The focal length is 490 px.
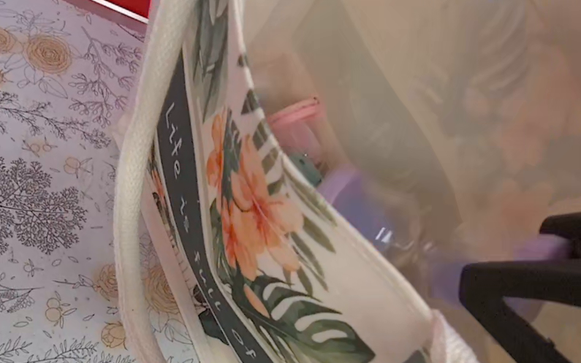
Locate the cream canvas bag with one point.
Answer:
(324, 328)

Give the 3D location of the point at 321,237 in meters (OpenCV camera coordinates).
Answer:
(0.007, 0.015, 0.134)

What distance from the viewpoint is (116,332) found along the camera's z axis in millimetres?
318

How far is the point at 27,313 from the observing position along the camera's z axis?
296mm

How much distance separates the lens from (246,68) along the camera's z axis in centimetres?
14.8

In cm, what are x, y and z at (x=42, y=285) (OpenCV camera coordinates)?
(-17.3, 6.6, 31.1)

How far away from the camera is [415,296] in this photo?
12.3 centimetres

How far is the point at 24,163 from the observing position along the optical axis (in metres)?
0.356

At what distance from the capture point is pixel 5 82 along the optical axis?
15.18 inches

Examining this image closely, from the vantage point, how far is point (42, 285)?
312mm

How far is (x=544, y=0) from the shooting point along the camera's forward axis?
243 mm
